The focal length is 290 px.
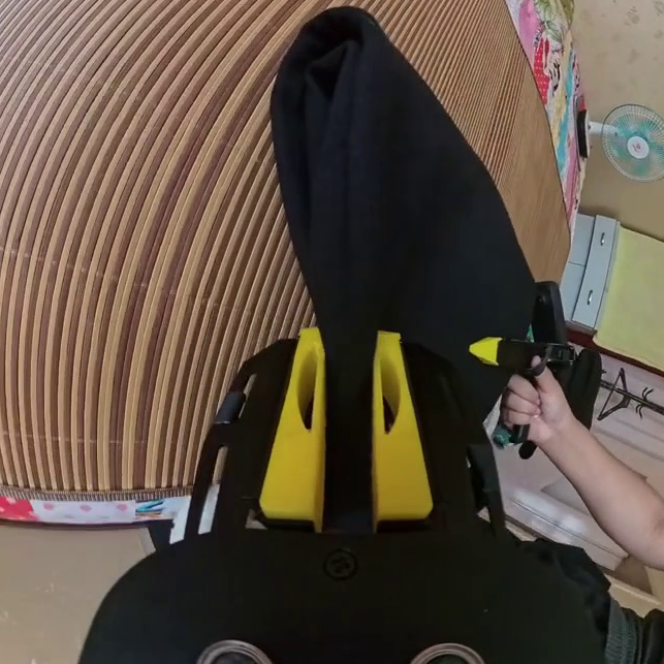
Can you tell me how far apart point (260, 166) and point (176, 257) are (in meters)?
0.075

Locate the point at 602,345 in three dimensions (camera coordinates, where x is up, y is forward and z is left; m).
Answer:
(-0.090, 1.491, -1.914)

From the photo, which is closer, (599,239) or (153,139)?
(153,139)

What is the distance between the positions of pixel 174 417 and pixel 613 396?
275.1 cm

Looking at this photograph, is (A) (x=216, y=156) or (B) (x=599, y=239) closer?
(A) (x=216, y=156)

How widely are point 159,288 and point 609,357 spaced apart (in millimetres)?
2662

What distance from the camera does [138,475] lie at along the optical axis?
0.559ft

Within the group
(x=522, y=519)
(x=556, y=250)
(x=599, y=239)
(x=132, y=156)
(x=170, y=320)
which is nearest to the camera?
(x=132, y=156)

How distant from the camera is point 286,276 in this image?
200 millimetres

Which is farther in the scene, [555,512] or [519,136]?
[555,512]

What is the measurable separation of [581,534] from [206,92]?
3353 millimetres

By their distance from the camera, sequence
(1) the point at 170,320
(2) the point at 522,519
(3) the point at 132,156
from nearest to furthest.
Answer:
1. (3) the point at 132,156
2. (1) the point at 170,320
3. (2) the point at 522,519

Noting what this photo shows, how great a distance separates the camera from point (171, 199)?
13.6cm

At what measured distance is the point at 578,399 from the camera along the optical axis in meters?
0.648

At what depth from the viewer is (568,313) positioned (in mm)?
1605

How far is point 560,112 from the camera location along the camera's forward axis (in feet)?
1.757

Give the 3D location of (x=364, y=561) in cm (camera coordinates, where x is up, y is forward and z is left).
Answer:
(-4.4, 4.5, -0.5)

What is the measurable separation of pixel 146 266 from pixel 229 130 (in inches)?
3.57

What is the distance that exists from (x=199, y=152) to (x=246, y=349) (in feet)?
0.423

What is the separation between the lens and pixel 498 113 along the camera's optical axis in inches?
12.62

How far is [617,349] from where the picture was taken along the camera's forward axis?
1.425 metres

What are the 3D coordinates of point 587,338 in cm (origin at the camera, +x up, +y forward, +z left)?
(-4.1, 163.8, -189.9)

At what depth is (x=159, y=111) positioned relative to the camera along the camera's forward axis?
0.112 meters
